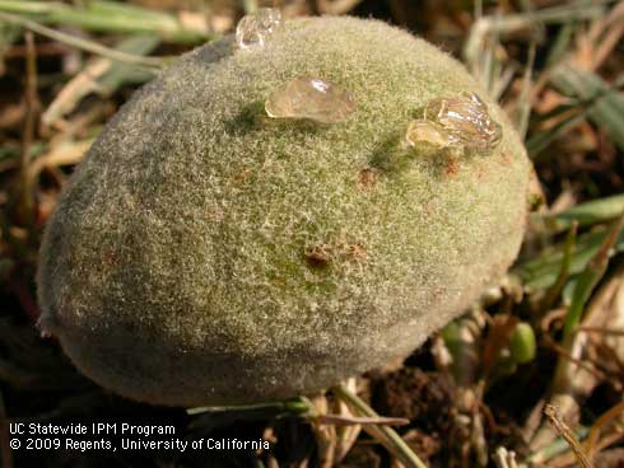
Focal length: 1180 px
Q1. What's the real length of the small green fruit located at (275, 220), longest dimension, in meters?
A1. around 0.04 meters

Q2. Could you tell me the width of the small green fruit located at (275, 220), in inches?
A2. around 1 inch

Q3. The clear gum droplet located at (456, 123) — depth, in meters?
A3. around 0.08 meters

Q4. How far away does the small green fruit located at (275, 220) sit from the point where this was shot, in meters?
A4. around 0.08 meters

